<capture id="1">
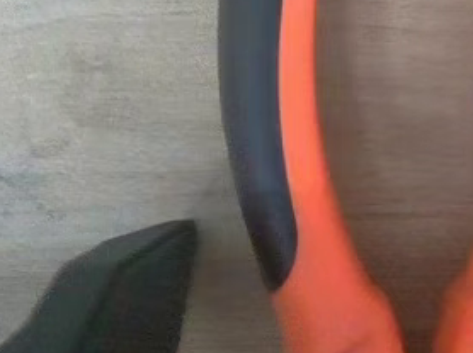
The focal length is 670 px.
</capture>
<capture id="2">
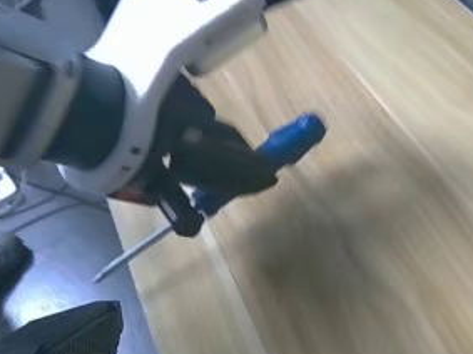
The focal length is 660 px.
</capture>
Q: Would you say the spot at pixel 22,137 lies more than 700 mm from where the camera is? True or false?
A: False.
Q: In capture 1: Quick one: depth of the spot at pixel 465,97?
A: 98 mm.
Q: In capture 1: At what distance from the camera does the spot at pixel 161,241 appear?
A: 84 mm.
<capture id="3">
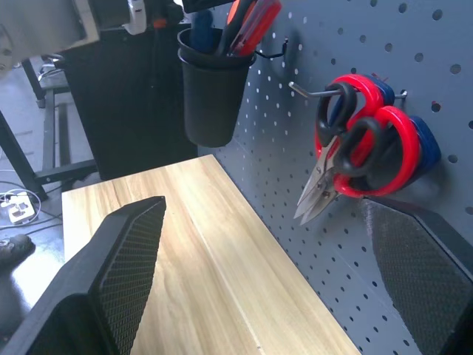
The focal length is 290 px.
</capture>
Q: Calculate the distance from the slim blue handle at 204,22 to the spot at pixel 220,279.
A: 309 mm.
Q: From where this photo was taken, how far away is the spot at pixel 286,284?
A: 387 mm.
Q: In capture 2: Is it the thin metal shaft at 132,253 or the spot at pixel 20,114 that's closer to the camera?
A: The spot at pixel 20,114.
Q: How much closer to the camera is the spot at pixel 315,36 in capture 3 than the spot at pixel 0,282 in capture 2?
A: 1055 mm.
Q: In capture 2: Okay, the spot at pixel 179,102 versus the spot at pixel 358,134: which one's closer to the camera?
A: The spot at pixel 179,102.
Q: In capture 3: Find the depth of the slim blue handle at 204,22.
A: 277 mm.
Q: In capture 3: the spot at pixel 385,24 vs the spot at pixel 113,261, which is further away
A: The spot at pixel 385,24.
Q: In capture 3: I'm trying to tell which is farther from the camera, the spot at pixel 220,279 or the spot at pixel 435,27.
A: The spot at pixel 220,279.
